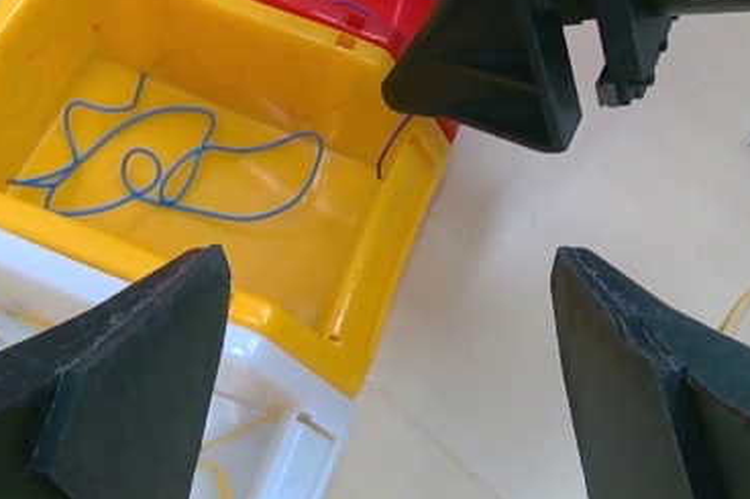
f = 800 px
depth reading for the yellow bin at 109,31:
0.35 m
the yellow bin at 109,31 L/R:
Left
